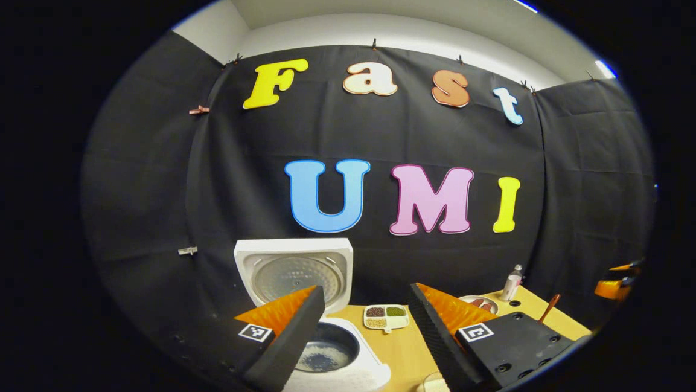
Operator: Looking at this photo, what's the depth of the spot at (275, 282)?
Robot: Approximately 351 mm.
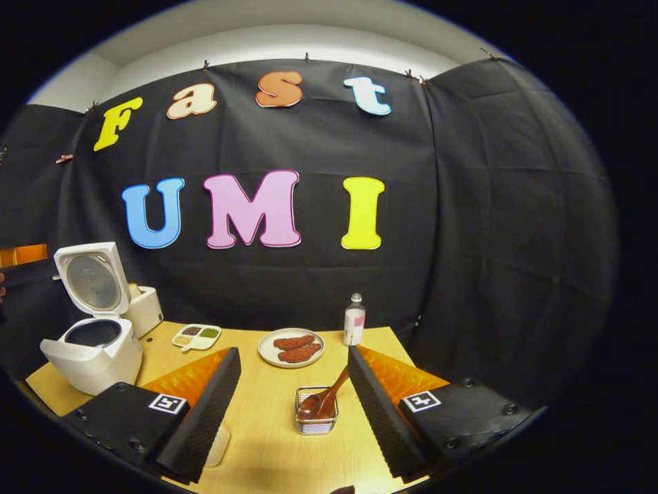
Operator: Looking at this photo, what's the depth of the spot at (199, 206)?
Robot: Approximately 712 mm.
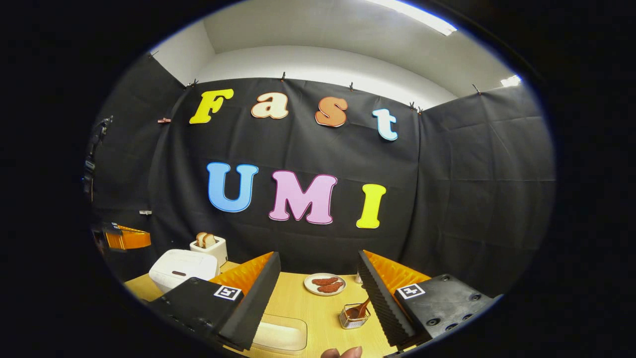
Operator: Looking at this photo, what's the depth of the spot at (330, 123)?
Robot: Approximately 939 mm.
